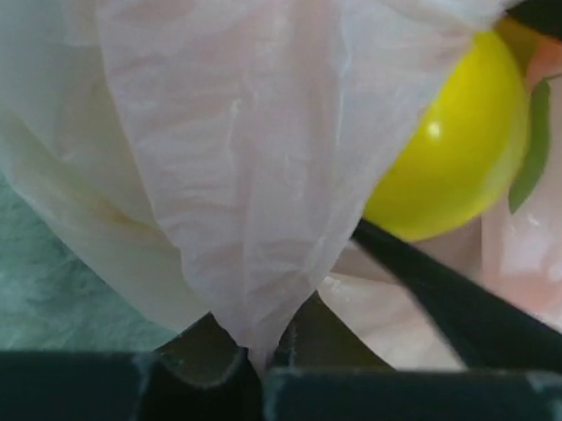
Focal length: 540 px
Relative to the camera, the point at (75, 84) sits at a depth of 15.4cm.
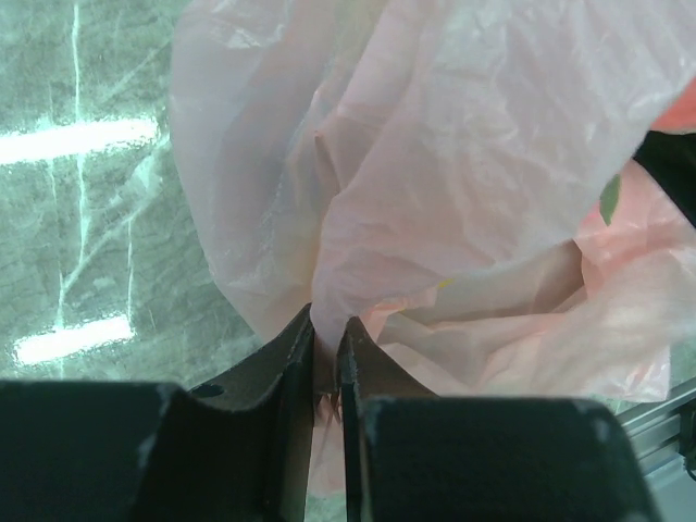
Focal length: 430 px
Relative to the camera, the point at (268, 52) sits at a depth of 20.7cm.
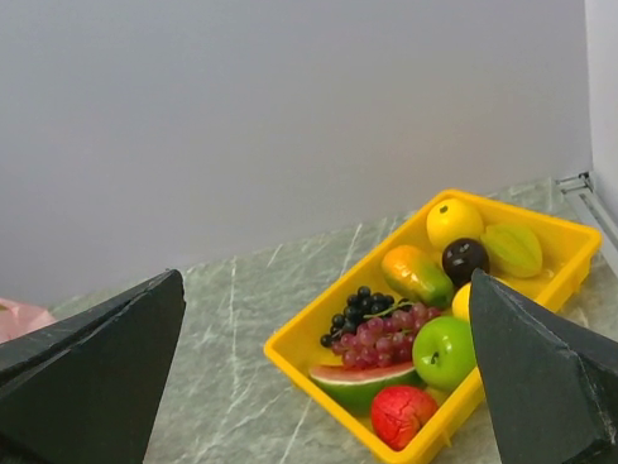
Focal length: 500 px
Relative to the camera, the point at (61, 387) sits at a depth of 9.0cm.
